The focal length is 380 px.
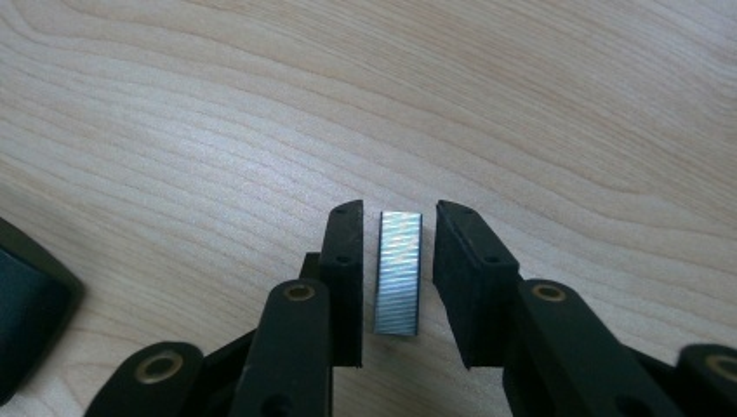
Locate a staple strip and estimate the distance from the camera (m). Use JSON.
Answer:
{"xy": [398, 273], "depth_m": 0.110}

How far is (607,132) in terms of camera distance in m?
0.131

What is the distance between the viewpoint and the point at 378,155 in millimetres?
129

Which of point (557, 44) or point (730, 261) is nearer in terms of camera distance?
point (730, 261)

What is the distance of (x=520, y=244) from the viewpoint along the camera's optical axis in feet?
0.398

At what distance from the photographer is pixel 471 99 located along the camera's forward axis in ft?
0.440

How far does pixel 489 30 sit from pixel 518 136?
0.044 m

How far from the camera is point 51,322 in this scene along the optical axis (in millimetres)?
110

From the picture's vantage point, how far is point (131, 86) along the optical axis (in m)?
0.137

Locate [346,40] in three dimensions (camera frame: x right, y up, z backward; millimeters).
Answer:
(-8, 62, -141)

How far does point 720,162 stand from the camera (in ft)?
0.418

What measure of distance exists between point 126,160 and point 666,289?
18.3cm

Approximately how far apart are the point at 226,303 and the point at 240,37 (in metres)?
0.097

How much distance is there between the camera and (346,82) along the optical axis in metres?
0.136

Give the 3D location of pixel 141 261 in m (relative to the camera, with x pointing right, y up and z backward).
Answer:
(-0.073, -0.017, -0.121)

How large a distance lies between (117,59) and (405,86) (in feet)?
0.354
